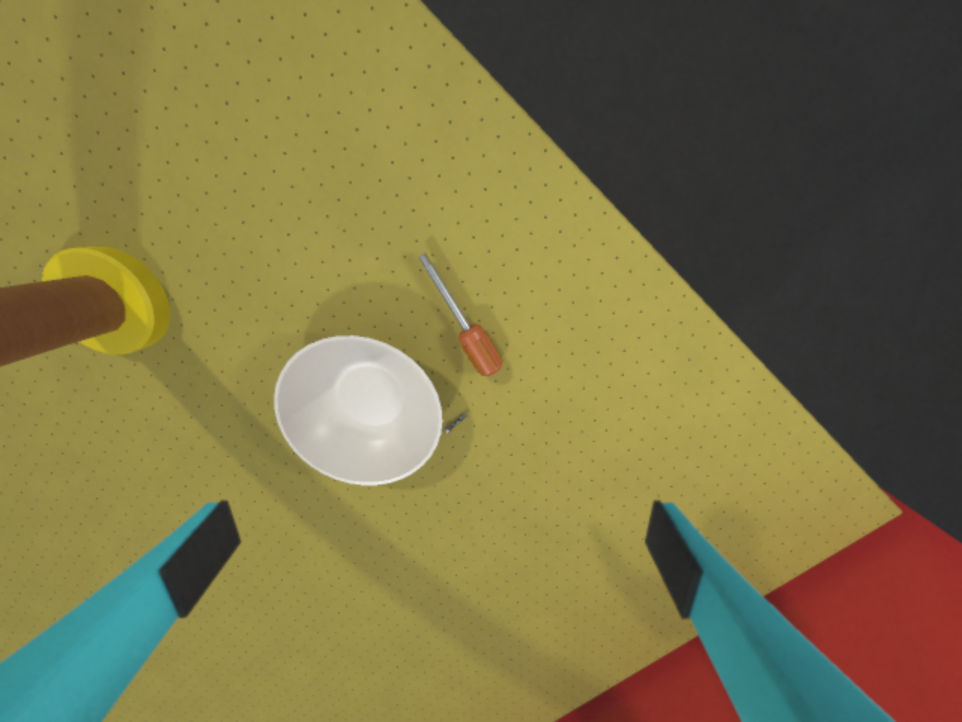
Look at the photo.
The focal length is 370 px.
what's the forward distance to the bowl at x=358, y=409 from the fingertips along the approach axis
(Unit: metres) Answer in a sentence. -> The approach depth from the fingertips to the bowl is about 0.245 m.
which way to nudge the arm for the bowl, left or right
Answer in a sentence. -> With the gripper as reference, the bowl sits to the left.
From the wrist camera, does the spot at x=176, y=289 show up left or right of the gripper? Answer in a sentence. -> Compared with the jaws, the spot at x=176, y=289 is off to the left.
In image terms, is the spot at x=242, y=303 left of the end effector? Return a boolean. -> True
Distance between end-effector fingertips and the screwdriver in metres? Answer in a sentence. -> Measured at the fingertips, my distance to the screwdriver is 0.227 m.
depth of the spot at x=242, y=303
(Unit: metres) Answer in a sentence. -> The spot at x=242, y=303 lies at roughly 0.326 m from the camera.
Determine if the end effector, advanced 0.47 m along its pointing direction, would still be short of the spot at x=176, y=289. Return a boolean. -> False
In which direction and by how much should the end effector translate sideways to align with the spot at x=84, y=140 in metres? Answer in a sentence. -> I need to move sideways to line up with the spot at x=84, y=140, and the move is 0.294 m left.
